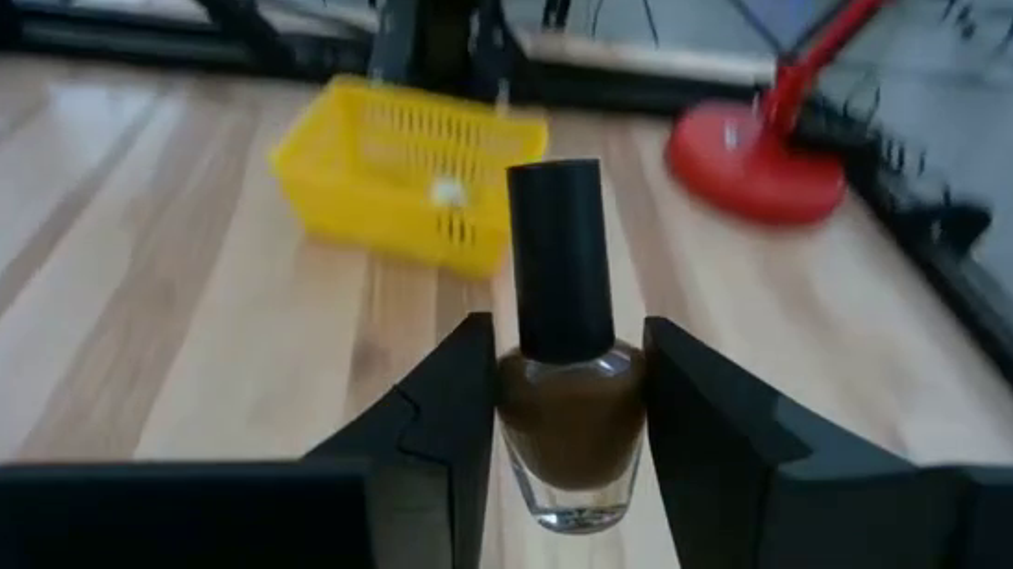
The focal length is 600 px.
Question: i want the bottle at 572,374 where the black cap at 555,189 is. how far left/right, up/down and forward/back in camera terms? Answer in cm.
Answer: Left by 0.3 cm; up by 2.9 cm; forward by 0.1 cm.

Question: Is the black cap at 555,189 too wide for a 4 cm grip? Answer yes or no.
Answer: No.

